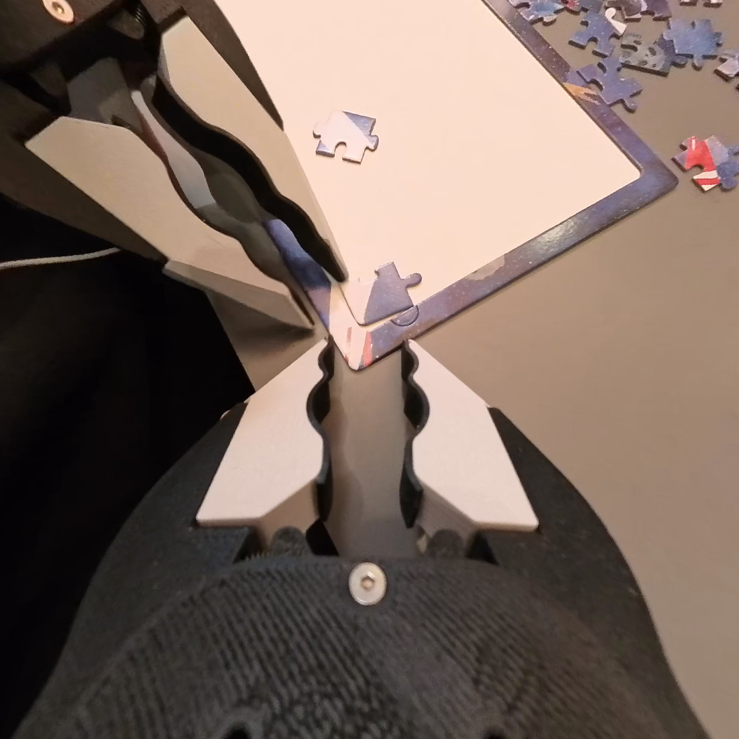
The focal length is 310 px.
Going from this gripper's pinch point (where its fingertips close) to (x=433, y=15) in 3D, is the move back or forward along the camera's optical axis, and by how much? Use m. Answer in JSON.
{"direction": "forward", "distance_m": 0.052}

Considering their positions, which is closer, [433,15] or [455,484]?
[455,484]

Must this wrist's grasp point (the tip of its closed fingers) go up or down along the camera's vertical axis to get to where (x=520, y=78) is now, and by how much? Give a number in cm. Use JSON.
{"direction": "up", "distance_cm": 16.7}

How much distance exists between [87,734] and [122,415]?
0.13 metres

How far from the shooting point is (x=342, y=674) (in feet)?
0.14

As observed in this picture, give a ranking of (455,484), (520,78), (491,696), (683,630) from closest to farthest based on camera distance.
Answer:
(491,696) → (455,484) → (683,630) → (520,78)

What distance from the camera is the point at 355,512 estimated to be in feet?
0.46

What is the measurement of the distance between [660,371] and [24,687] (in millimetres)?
298

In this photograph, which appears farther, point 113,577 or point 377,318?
point 377,318

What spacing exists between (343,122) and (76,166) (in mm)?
148

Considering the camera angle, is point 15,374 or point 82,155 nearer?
point 82,155

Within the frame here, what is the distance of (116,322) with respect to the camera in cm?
14.4

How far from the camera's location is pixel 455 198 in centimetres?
17.5

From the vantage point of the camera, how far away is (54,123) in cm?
8.6

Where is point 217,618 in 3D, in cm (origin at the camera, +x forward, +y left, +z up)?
(4.6, 2.2, -3.7)

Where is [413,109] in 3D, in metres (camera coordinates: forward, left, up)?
(0.189, -0.027, 0.158)

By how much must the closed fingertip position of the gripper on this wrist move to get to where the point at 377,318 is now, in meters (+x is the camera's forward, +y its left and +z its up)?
(0.007, -0.004, 0.012)

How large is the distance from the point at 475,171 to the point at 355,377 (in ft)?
0.46

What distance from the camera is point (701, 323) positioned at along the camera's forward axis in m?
0.16

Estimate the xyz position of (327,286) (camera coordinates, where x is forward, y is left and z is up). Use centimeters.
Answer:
(16.3, 2.2, 4.4)

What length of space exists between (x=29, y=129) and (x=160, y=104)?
41mm

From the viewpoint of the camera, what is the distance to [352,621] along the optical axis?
0.150ft

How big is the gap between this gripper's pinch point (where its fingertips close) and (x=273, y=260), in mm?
69

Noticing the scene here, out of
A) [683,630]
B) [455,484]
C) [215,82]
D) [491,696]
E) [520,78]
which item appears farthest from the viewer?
[520,78]

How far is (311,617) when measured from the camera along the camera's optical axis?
4.6 centimetres

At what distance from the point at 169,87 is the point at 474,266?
0.14 m

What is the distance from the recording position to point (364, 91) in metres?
0.19
